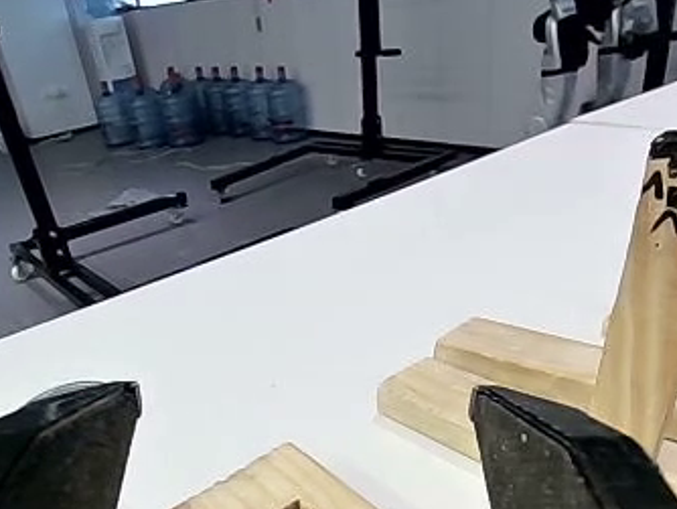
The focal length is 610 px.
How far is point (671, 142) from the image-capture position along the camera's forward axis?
0.629 ft

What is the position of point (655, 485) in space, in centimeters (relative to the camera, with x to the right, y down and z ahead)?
(3.3, 2.4, 6.3)

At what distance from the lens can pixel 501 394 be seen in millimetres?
89

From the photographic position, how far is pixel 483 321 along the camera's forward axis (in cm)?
36.9

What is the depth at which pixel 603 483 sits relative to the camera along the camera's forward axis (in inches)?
2.46

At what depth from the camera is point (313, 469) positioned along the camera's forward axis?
0.255m

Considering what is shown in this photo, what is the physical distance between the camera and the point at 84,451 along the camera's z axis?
0.077m

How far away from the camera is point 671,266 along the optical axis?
0.649ft

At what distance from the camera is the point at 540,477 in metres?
0.072

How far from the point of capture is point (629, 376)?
0.212 m

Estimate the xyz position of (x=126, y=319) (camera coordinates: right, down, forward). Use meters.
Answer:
(-0.158, 0.049, 0.452)
